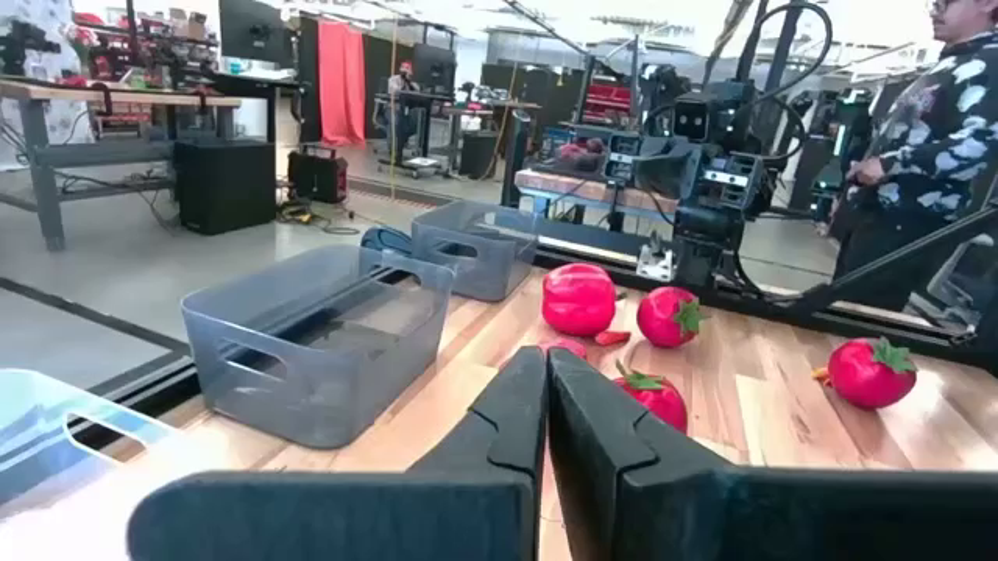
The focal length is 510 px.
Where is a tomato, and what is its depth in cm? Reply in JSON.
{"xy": [580, 293], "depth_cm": 54.3}
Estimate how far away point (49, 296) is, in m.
2.249
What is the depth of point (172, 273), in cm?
267.2
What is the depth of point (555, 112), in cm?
441.6
